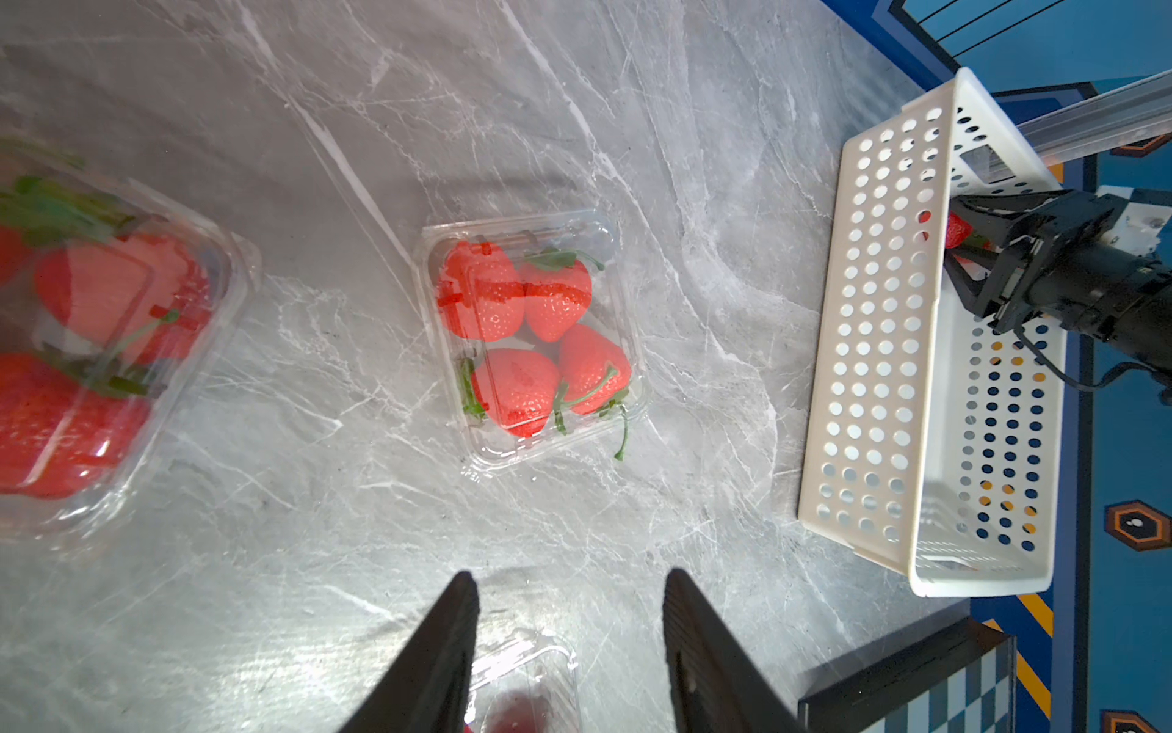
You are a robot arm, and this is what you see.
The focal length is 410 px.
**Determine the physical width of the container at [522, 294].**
My estimate is 11.7 centimetres.

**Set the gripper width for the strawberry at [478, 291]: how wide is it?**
About 3.7 centimetres across.

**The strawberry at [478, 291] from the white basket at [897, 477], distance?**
~29.1 centimetres

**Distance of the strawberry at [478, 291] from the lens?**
I'd estimate 17.4 centimetres.

